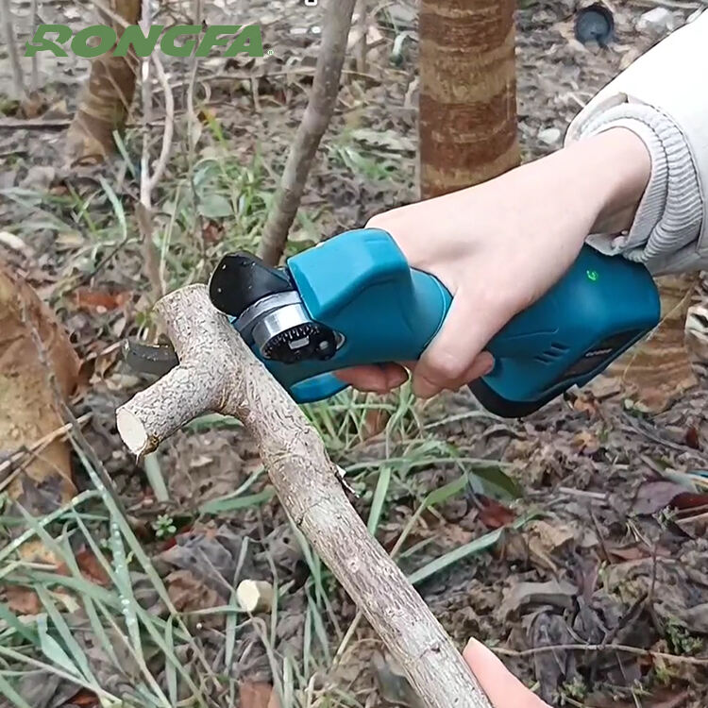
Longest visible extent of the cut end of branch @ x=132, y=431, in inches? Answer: It measures roughly 1.0 in.
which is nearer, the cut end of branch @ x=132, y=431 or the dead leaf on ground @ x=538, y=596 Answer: I'd say the cut end of branch.
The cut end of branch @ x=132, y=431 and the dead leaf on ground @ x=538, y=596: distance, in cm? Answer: It's about 52.7 cm.
